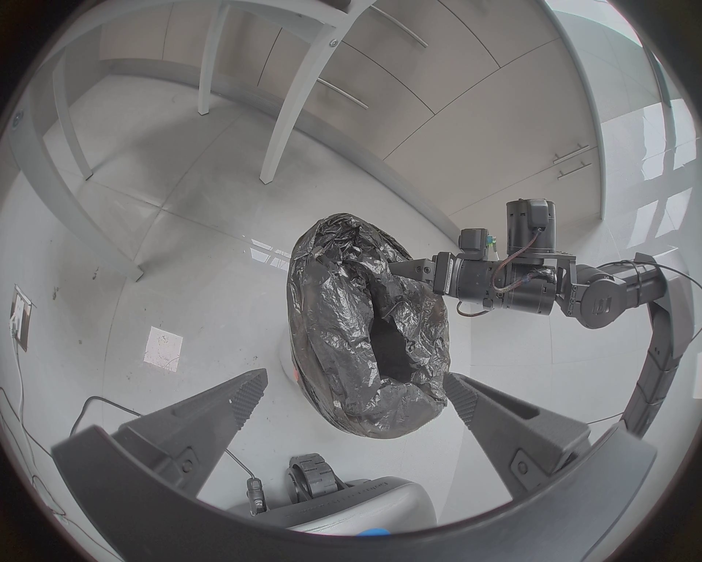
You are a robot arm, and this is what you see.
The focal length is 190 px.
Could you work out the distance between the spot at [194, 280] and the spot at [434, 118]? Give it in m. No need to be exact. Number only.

0.70

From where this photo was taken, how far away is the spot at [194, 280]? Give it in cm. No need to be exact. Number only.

31

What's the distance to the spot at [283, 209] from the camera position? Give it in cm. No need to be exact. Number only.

45

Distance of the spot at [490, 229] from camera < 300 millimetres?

no

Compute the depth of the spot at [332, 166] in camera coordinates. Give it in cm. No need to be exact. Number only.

58

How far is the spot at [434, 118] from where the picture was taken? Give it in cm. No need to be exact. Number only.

39

